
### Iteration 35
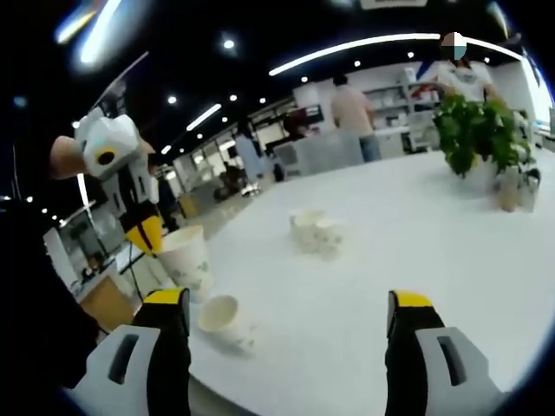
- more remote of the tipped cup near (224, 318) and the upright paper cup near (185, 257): The tipped cup.
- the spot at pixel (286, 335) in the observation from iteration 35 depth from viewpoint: 25 centimeters.

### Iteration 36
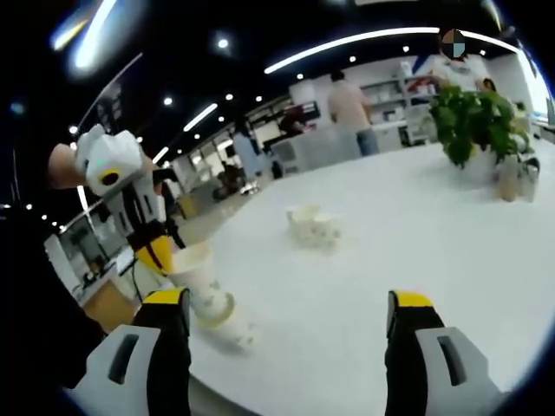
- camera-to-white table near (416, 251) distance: 28 centimeters.
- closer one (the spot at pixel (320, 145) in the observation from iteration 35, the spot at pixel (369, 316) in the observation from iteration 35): The spot at pixel (369, 316) in the observation from iteration 35.
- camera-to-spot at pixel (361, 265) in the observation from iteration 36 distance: 32 centimeters.
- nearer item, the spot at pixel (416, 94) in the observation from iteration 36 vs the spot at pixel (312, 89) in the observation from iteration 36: The spot at pixel (416, 94) in the observation from iteration 36.
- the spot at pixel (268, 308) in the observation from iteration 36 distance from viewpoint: 31 centimeters.
